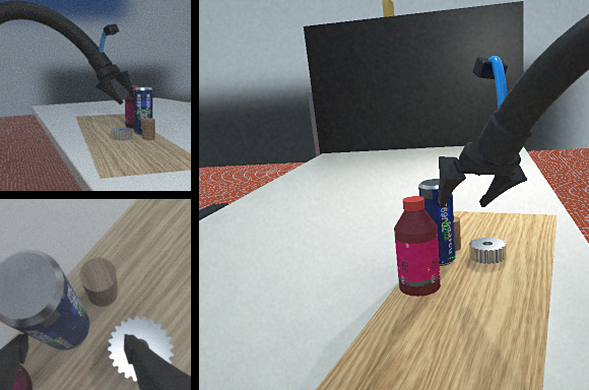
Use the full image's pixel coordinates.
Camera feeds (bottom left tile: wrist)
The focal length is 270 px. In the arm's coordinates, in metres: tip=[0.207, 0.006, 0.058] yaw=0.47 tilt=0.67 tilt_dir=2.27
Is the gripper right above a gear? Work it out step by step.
Gear: pixel (145, 335)
Going straight down, the gripper lands at: (93, 355)
Gap right in the image ~ 0.052 m
Gap up in the image ~ 0.015 m
Image right, in the arm's axes = (cos(yaw), sin(yaw)) = (cos(0.47), sin(0.47)) = (0.892, 0.453)
Image up, in the arm's axes = (-sin(yaw), cos(yaw)) = (-0.453, 0.892)
Move = gap right * image right + gap up * image up = 0.052 * (0.892, 0.453) + 0.015 * (-0.453, 0.892) = (0.040, 0.037) m
New position = tip + move = (0.207, 0.006) + (0.040, 0.037) = (0.247, 0.043) m
Length of the move = sqrt(0.040**2 + 0.037**2) = 0.054 m
Lined up (within 0.02 m)? 0.054 >= 0.02, so no
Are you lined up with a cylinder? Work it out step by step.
Cylinder: pixel (99, 281)
Going straight down, the gripper lands at: (93, 355)
Gap right in the image ~ 0.014 m
Gap up in the image ~ 0.060 m
Image right, in the arm's axes = (cos(yaw), sin(yaw)) = (cos(0.47), sin(0.47)) = (0.892, 0.453)
Image up, in the arm's axes = (-sin(yaw), cos(yaw)) = (-0.453, 0.892)
Move = gap right * image right + gap up * image up = 0.014 * (0.892, 0.453) + 0.060 * (-0.453, 0.892) = (-0.015, 0.060) m
New position = tip + move = (0.207, 0.006) + (-0.015, 0.060) = (0.192, 0.066) m
Length of the move = sqrt((-0.015)**2 + 0.060**2) = 0.062 m
Lined up (within 0.02 m)? 0.062 >= 0.02, so no
